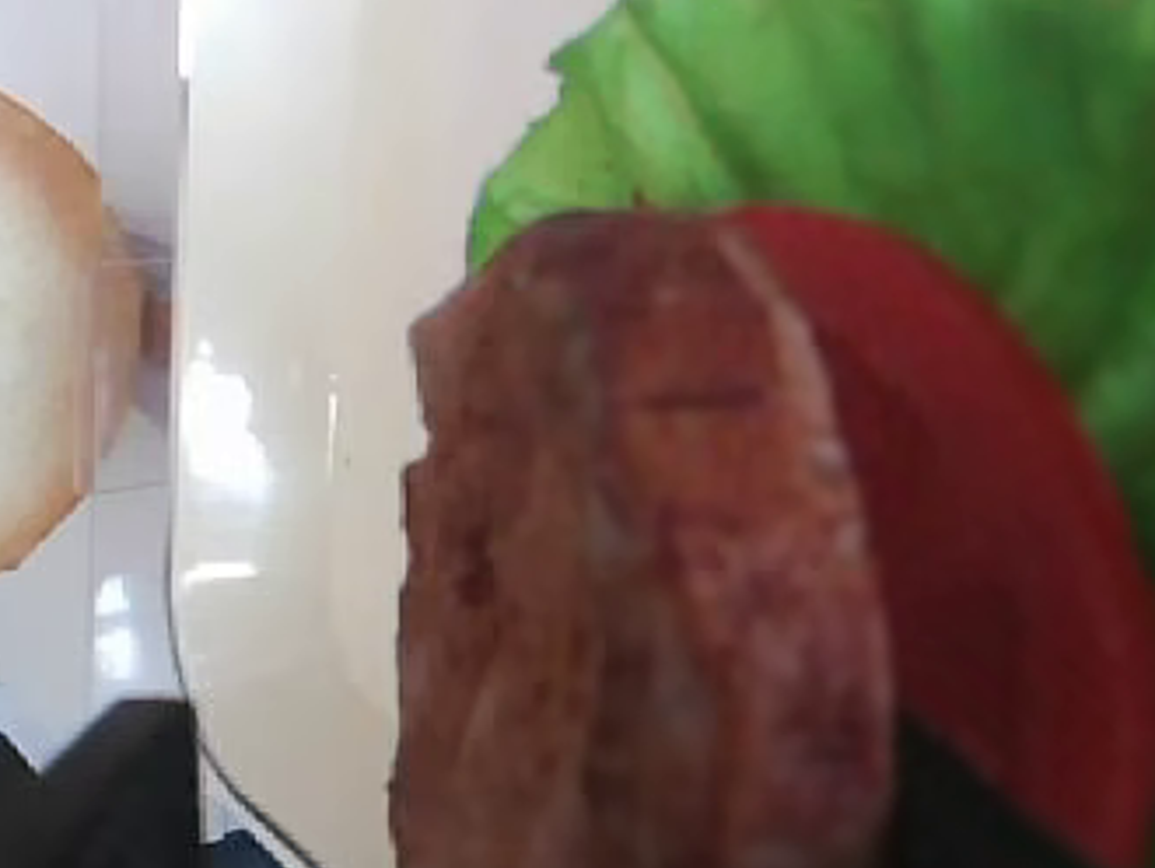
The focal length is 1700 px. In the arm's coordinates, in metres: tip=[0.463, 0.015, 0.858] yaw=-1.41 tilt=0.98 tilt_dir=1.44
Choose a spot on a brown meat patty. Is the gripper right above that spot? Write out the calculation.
Brown meat patty: pixel (652, 764)
Where the gripper would land: (504, 806)
Gap right in the picture ≈ 0.017 m
Gap up in the picture ≈ 0.007 m
Picture right, in the arm's axes = (cos(yaw), sin(yaw)) = (cos(-1.41), sin(-1.41)) = (0.160, -0.987)
Picture up, in the arm's axes = (-sin(yaw), cos(yaw)) = (0.987, 0.160)
Move = gap right × picture right + gap up × picture up = 0.017 × (0.160, -0.987) + 0.007 × (0.987, 0.160) = (0.010, -0.016) m
Target = tip + move = (0.463, 0.015) + (0.010, -0.016) = (0.473, -0.001) m
Distance to move = √(0.010² + (-0.016)²) = 0.019 m
Lined up (within 0.02 m)? 0.019 < 0.02, so yes
